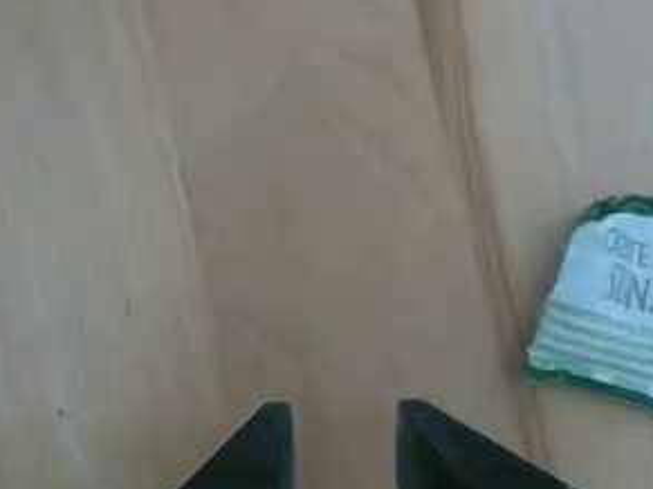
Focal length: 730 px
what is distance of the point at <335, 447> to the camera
Around 4.5 inches.
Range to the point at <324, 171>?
Around 4.8 inches.
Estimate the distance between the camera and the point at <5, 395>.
Around 4.3 inches.
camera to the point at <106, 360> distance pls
Around 4.4 inches.
